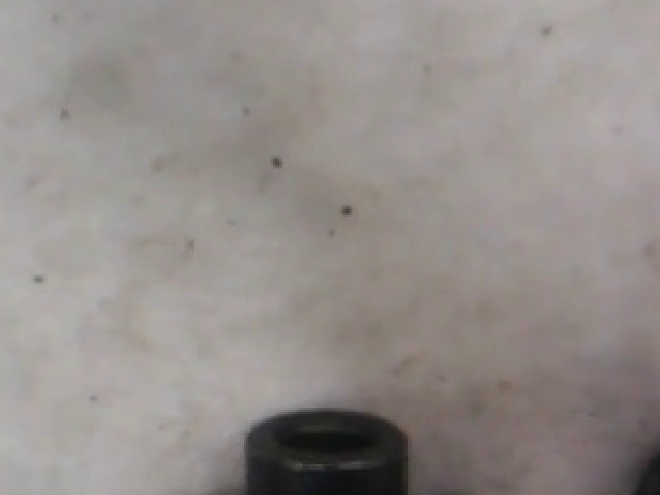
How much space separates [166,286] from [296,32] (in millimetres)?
31

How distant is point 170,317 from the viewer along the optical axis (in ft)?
0.374

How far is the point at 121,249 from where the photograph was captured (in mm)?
113

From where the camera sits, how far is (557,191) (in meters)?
0.111

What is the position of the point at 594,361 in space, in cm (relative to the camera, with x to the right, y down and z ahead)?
(3.0, 1.3, 11.5)

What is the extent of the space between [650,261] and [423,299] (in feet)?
0.084

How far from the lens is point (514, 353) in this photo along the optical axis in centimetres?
11.5

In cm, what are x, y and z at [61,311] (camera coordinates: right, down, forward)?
(-3.0, 0.7, 11.4)

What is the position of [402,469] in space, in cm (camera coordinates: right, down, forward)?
(0.8, 2.4, 10.7)

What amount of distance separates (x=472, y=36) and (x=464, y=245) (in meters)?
0.023

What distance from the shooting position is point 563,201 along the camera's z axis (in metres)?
0.112

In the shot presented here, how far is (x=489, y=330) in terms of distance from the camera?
114 millimetres

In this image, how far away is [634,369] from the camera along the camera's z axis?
11.5 centimetres

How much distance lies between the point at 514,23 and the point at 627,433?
1.90 inches

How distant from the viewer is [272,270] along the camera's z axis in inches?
4.45

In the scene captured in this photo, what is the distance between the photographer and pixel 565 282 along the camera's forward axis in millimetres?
113

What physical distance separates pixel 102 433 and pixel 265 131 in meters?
0.040
